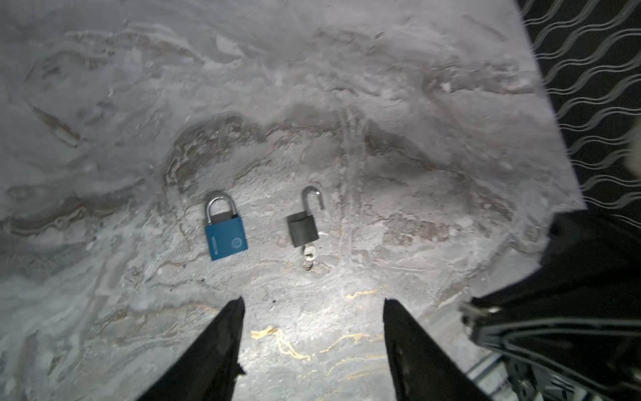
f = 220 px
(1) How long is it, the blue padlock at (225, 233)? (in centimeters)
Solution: ~6.3 centimeters
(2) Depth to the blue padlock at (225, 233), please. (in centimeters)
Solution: ~23.4 centimeters
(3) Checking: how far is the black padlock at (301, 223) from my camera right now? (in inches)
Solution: ~10.4 inches
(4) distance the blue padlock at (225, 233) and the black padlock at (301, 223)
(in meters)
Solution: ~0.083 meters
